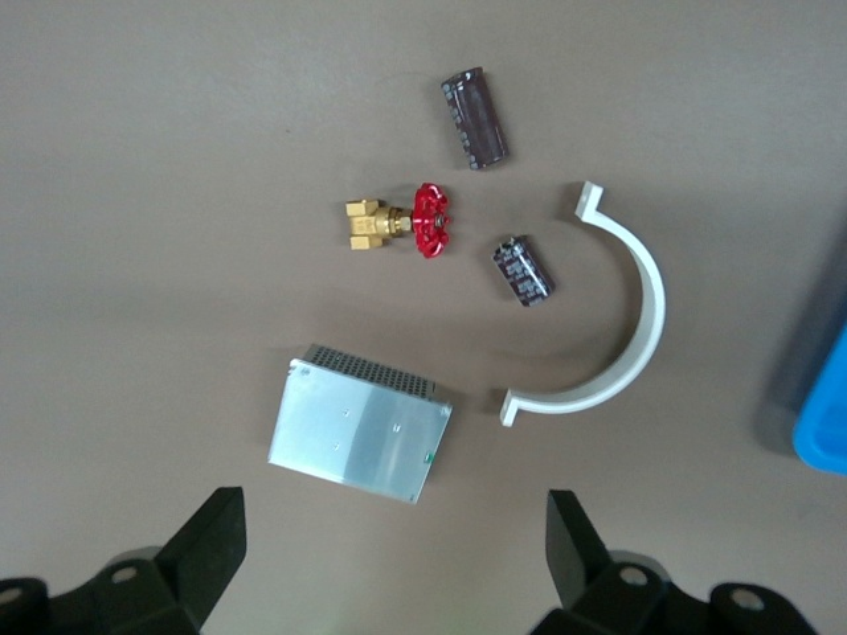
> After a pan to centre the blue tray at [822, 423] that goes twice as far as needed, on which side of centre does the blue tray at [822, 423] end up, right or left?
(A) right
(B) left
B
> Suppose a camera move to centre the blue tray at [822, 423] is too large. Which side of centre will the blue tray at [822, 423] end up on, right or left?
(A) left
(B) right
A
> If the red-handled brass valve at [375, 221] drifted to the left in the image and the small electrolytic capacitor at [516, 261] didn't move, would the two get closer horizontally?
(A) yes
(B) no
B
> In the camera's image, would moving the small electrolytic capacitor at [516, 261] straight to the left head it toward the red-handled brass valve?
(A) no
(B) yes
B
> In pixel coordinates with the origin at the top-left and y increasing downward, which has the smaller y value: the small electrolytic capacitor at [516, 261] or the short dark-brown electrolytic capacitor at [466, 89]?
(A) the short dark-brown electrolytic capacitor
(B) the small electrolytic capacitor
A
